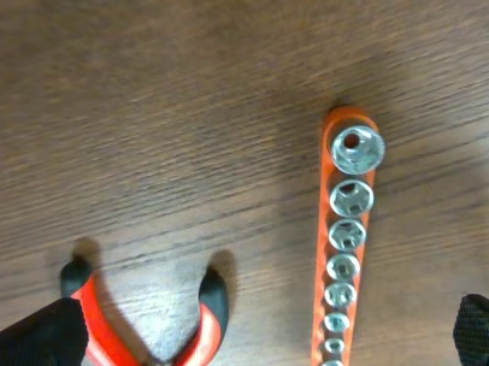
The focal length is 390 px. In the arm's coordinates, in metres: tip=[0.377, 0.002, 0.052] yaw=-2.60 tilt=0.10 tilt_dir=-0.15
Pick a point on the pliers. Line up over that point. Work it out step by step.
Pliers: at (107, 352)
Going straight down, the gripper lands at: (284, 207)
Error right in the image: about -0.079 m
Error up in the image: about -0.076 m
Image right, in the arm's axes = (cos(yaw), sin(yaw)) = (cos(-2.60), sin(-2.60)) = (-0.857, -0.516)
Image up, in the arm's axes = (-sin(yaw), cos(yaw)) = (0.516, -0.857)
Move = error right * image right + error up * image up = -0.079 * (-0.857, -0.516) + (-0.076) * (0.516, -0.857) = (0.028, 0.106) m
Goal = tip + move = (0.377, 0.002) + (0.028, 0.106) = (0.405, 0.108) m
Distance to move = sqrt(0.028^2 + 0.106^2) = 0.110 m
Lined up to begin with (within 0.02 m)? 0.110 >= 0.02, so no
